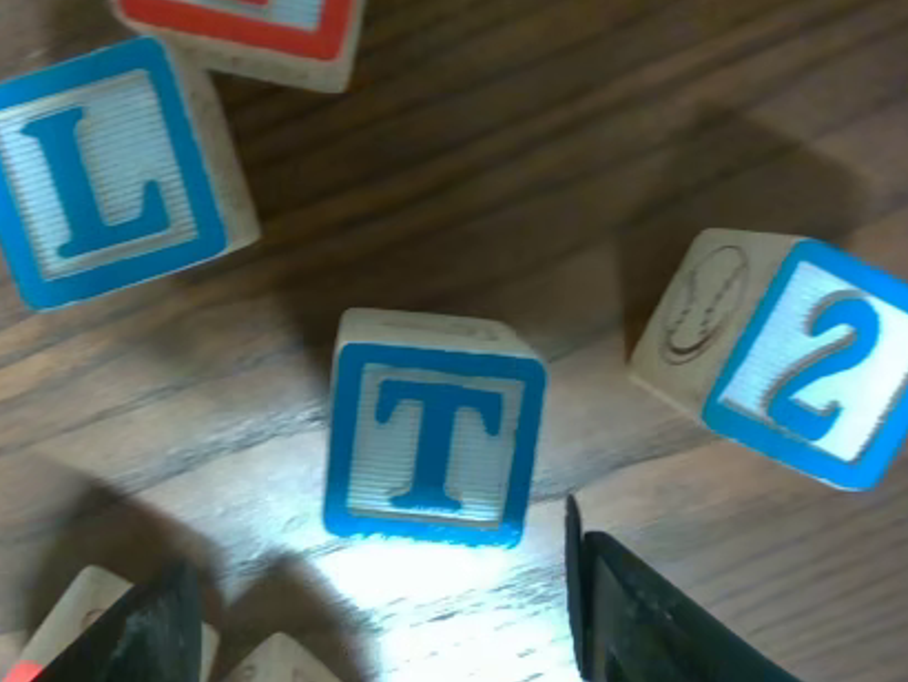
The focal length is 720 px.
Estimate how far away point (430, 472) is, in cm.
10.5
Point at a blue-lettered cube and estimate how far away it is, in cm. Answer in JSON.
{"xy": [96, 138], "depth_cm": 9.6}
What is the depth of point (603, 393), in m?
0.135
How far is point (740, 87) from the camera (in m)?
0.125
